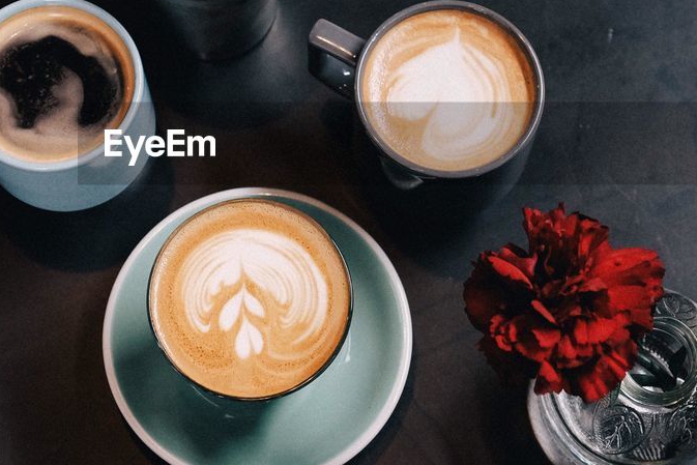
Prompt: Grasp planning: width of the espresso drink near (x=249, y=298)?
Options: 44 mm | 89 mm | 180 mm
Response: 89 mm

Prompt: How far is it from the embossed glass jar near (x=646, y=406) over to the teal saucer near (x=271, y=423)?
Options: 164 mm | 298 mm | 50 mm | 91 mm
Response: 164 mm

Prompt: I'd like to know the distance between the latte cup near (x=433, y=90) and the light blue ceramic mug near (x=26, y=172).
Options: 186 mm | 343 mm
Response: 186 mm

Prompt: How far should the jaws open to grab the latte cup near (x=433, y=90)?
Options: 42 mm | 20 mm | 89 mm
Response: 89 mm

